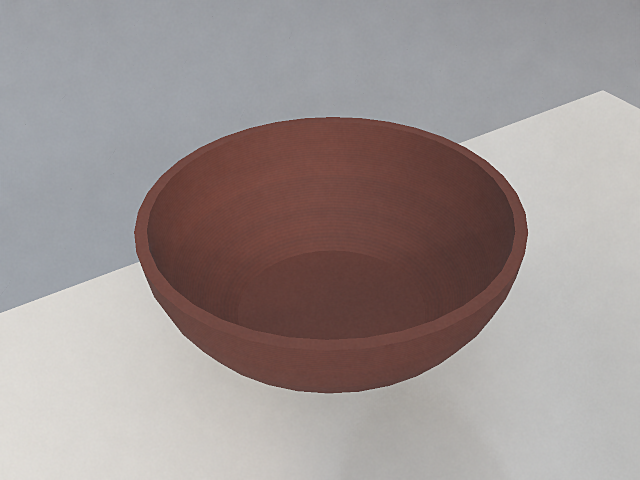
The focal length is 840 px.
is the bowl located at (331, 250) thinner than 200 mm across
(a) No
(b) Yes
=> b
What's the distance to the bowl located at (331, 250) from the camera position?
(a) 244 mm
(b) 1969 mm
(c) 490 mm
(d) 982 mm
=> a
